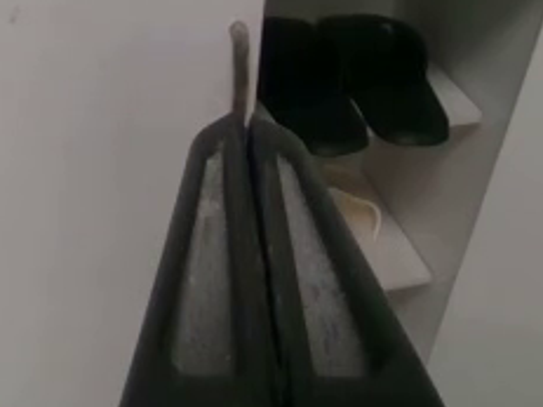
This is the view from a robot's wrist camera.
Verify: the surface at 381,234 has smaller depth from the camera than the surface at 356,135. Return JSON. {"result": false}
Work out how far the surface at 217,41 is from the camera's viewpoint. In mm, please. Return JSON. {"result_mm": 526}
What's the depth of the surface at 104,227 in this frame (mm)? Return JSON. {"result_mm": 597}
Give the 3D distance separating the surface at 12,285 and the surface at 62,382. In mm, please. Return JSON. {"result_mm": 143}
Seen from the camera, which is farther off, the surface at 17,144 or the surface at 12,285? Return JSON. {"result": "surface at 12,285"}
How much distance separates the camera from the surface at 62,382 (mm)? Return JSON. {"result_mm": 703}
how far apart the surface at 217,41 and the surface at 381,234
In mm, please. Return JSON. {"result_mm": 474}
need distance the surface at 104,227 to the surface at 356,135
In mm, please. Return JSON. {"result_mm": 244}
